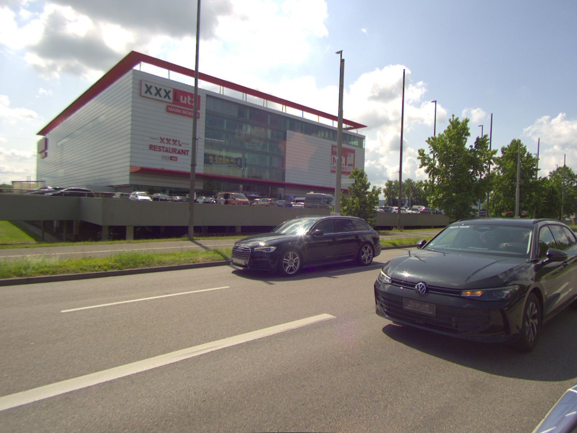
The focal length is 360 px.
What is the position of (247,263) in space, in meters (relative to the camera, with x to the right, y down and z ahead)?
(-1.00, 1.11, 8.78)

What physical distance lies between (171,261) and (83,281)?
2.39 meters

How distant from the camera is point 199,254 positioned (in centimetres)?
1090

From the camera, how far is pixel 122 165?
71440 millimetres

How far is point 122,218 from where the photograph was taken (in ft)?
59.3

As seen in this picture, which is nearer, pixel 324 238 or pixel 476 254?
pixel 476 254

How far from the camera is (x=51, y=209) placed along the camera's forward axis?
776 inches

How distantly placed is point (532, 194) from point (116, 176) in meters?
72.4

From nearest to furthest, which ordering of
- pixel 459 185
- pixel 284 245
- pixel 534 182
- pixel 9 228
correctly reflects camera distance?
pixel 284 245, pixel 459 185, pixel 9 228, pixel 534 182

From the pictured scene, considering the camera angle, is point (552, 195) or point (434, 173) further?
point (552, 195)

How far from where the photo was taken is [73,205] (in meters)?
20.4

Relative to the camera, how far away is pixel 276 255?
8.49 meters

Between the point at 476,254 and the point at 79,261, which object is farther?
the point at 79,261

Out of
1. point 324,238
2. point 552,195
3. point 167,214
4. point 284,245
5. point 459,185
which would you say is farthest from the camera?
point 552,195

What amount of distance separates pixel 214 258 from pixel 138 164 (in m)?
65.9

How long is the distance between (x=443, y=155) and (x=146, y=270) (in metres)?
32.3

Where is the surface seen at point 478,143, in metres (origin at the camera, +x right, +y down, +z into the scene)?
(17.10, -6.34, 31.94)

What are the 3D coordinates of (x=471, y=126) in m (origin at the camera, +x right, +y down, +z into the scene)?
(17.24, -8.15, 33.34)

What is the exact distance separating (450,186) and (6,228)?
43.8m

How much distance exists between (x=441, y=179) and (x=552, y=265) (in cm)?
3225

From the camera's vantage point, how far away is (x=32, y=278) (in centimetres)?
774

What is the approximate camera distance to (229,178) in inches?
3041

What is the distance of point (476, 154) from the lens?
31.7 meters
